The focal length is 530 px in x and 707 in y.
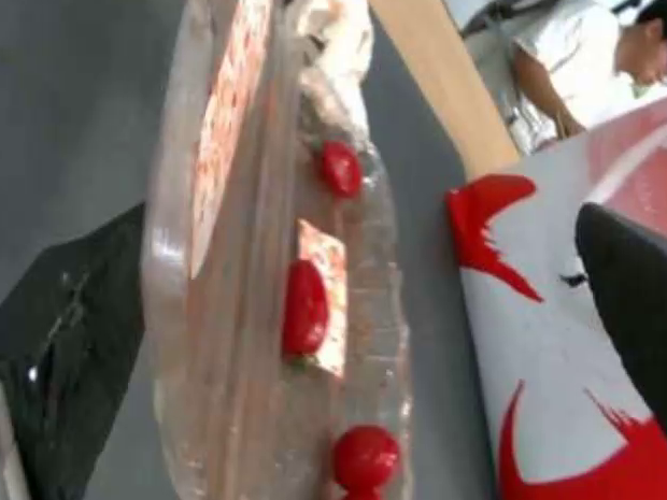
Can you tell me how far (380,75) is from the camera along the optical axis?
1.428ft

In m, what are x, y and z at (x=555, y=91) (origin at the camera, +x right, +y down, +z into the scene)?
(0.810, -0.434, 1.881)

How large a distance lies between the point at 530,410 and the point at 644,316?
11.72 inches

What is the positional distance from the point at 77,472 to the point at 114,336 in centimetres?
2.0

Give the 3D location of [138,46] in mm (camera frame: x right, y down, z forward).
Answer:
(-82, -64, 215)

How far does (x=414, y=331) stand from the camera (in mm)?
362

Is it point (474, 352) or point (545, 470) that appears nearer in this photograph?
point (545, 470)

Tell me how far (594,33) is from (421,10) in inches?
65.29

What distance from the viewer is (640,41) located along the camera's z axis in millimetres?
1973

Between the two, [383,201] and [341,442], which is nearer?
[341,442]

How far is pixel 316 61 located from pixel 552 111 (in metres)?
1.76

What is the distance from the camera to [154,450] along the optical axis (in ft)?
0.57

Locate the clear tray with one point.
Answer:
[270,284]

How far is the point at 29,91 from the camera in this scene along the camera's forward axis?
0.17 meters

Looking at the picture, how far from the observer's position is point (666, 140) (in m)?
0.34

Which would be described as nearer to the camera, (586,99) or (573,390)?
(573,390)

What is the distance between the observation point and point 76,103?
18.4cm

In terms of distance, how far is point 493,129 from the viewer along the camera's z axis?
813mm
